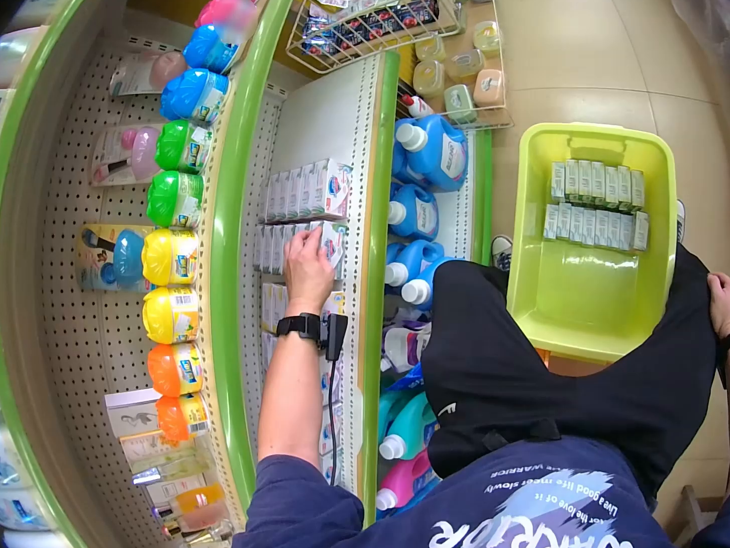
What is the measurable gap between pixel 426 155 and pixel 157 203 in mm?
570

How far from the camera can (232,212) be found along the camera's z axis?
0.314 metres

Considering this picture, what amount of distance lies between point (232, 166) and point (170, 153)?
9.5 cm

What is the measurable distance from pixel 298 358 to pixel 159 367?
7.27 inches

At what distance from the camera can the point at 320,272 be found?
44.3 cm

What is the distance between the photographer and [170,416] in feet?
1.016

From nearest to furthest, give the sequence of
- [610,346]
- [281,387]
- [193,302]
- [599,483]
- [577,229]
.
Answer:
[599,483]
[193,302]
[281,387]
[610,346]
[577,229]

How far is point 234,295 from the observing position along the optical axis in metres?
0.316

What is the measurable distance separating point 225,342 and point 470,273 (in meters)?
0.399

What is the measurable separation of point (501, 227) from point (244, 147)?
810 mm

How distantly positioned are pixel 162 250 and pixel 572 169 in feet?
2.844

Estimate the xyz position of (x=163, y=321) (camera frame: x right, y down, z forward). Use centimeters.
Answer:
(-23.2, 5.0, 29.6)

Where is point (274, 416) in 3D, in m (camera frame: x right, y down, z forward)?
(-0.117, 0.174, 0.343)

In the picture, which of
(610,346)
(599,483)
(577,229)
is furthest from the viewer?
(577,229)

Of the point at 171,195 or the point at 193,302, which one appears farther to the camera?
the point at 193,302

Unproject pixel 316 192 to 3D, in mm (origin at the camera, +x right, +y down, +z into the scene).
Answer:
(-85, -141, 521)

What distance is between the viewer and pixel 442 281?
52.7cm

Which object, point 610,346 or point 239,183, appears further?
point 610,346

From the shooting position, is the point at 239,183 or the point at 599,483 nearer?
the point at 599,483

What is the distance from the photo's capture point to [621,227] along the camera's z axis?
603 millimetres

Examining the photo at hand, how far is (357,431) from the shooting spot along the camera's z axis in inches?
21.63

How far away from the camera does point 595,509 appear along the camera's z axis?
0.504 ft

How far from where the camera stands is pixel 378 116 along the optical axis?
514 millimetres
